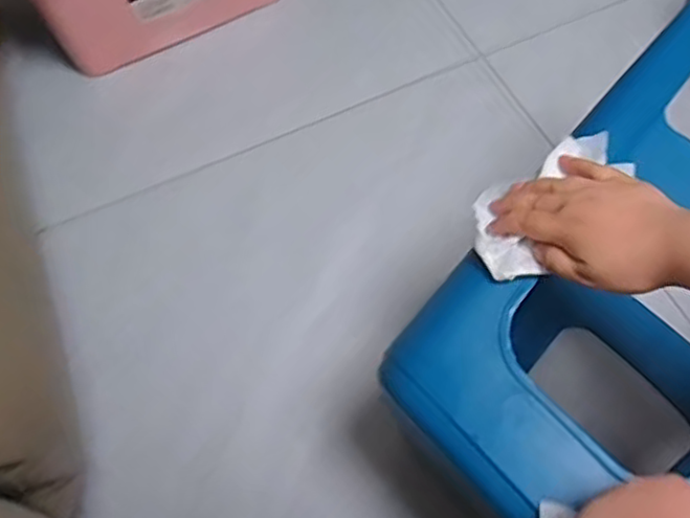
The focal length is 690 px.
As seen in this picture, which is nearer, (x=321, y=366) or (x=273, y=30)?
(x=321, y=366)

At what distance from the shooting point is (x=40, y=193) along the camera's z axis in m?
0.99

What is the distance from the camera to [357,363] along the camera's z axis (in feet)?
2.72

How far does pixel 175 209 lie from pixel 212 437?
0.28 m

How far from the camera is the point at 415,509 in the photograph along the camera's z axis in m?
0.77

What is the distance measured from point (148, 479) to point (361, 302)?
0.29m

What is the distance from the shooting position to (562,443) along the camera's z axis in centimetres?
48.0

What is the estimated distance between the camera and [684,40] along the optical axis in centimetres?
56.0

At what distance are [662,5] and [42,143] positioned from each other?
97.2 cm

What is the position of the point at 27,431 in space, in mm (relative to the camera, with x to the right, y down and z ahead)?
(-213, 113, 530)

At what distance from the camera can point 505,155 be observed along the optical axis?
0.92 m

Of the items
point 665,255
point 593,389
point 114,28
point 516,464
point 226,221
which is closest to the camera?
point 665,255

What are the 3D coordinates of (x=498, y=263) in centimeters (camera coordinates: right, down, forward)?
(11.9, 0.1, 52.4)

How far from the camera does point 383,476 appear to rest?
779 millimetres

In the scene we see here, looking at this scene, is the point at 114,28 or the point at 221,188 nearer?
the point at 221,188

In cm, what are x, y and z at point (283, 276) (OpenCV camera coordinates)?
(-6.9, 1.6, 85.8)

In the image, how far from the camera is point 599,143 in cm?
53.9

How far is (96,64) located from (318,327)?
54.0 centimetres

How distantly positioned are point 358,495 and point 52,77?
2.479 feet

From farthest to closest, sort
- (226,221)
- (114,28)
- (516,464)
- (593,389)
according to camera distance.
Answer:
(114,28) > (226,221) > (593,389) > (516,464)

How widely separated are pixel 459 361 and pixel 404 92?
0.54 metres

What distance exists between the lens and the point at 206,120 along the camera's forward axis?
3.437 feet

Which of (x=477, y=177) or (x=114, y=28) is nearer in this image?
(x=477, y=177)
